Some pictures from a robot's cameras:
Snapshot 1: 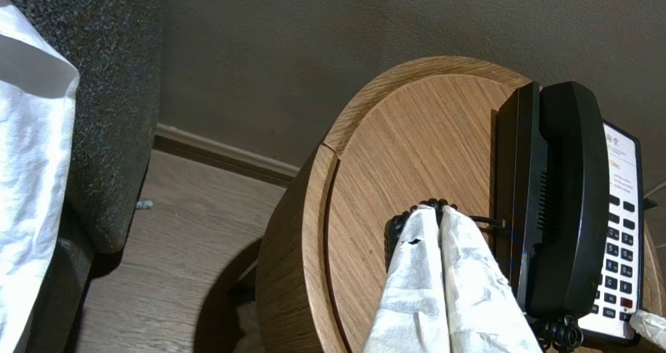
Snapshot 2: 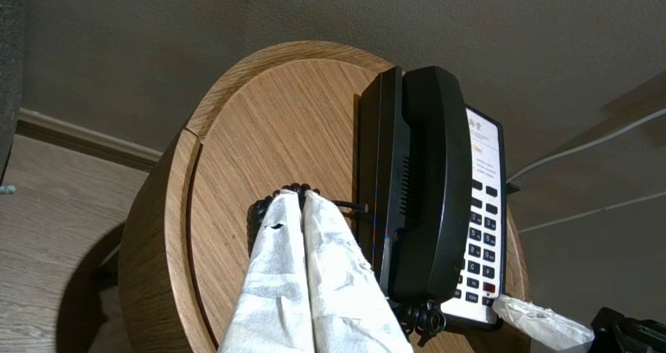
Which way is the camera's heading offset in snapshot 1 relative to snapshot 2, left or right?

Left

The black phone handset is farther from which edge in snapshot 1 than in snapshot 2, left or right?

Left

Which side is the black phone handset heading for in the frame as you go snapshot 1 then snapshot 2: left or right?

Left

